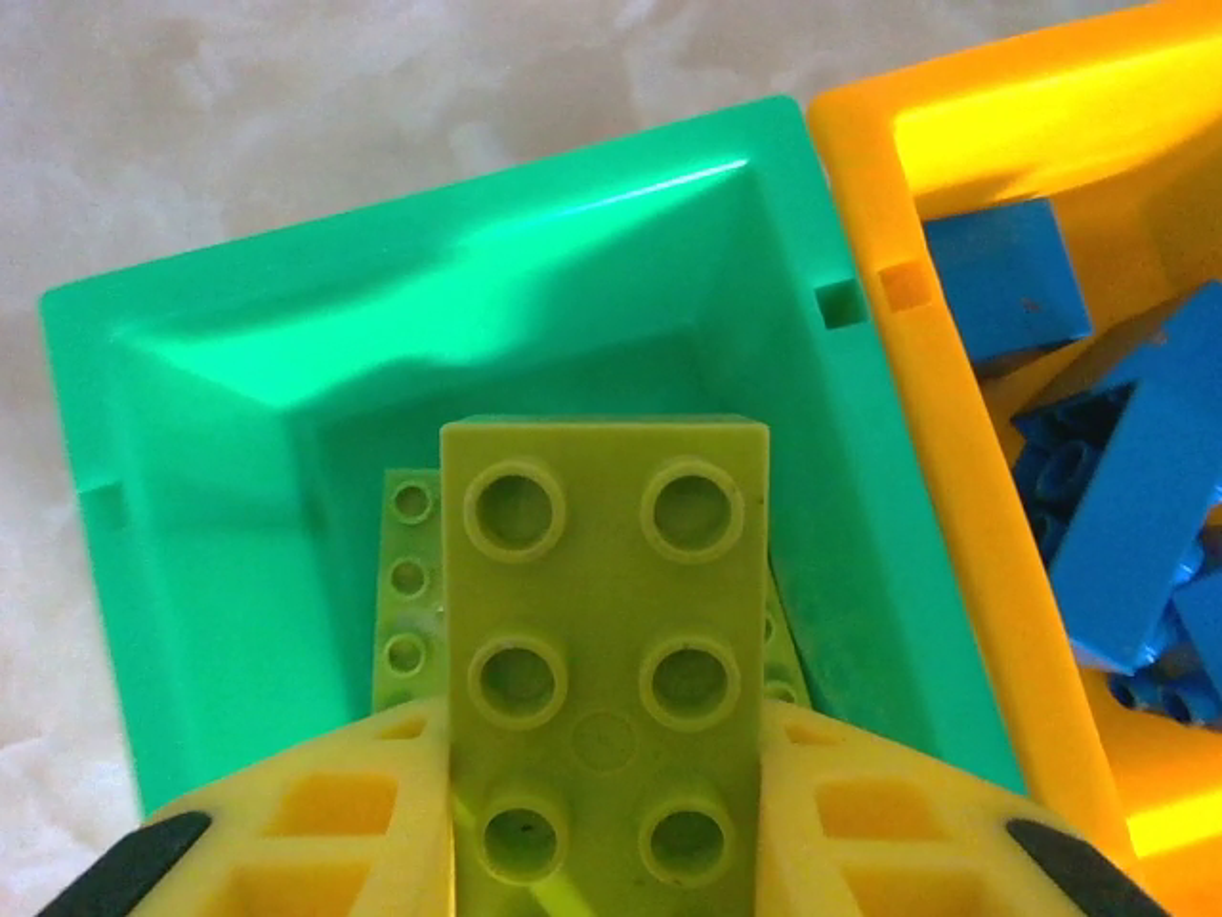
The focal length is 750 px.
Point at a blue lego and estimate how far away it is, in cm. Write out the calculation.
Position in the image: (1003, 266)
Edge pixels: (984, 210), (1034, 357)
Span in pixels = sqrt((1034 - 984)^2 + (357 - 210)^2) = 155 px
True span: about 3.3 cm
Depth = focal length * true span / span in pixels = 750 * 3.3 / 155 = 16.0 cm
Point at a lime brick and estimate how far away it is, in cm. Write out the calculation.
Position in the image: (604, 549)
Edge pixels: (451, 667), (760, 667)
Span in pixels = 760 - 451 = 309 px
True span: about 3.1 cm
Depth = focal length * true span / span in pixels = 750 * 3.1 / 309 = 7.5 cm
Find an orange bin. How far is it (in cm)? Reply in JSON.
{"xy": [1093, 115], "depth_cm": 12.9}
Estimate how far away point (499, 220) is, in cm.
11.2
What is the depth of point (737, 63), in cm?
19.9
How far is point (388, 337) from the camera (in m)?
0.14
